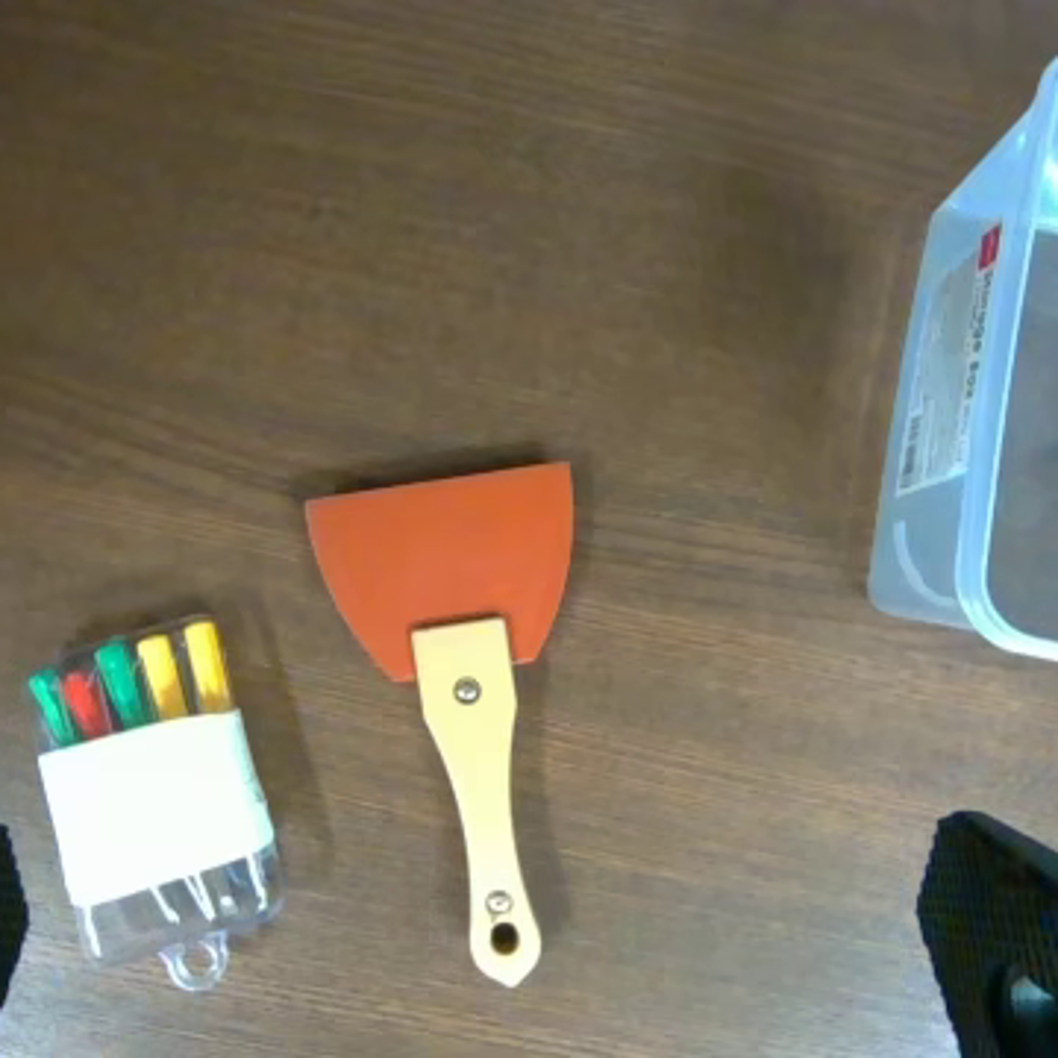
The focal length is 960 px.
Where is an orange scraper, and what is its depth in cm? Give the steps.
Pixel: (448, 548)
Edge pixels: (436, 483), (512, 986)
Size in the image = sqrt((512 - 436)^2 + (986 - 483)^2) = 509 px
Physical size ≈ 18.1 cm
Distance from the camera = focal length * physical size / size in the image = 960 * 18.1 / 509 = 34.1 cm
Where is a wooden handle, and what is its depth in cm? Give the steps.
Pixel: (465, 671)
Edge pixels: (456, 623), (516, 983)
Size in the image = sqrt((516 - 456)^2 + (983 - 623)^2) = 365 px
Physical size ≈ 12.8 cm
Distance from the camera = focal length * physical size / size in the image = 960 * 12.8 / 365 = 33.7 cm
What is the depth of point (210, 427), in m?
0.370
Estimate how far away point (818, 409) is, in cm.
36.9
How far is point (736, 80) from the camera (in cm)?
38.2
